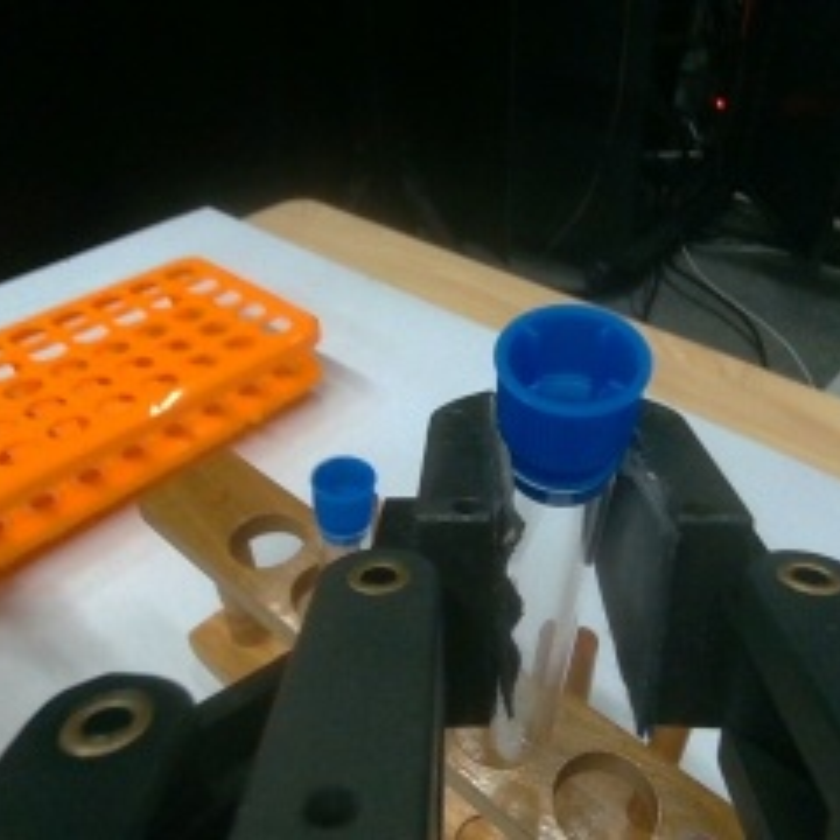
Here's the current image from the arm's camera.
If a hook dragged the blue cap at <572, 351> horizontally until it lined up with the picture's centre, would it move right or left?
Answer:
left
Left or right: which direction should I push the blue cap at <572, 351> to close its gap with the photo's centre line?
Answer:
left
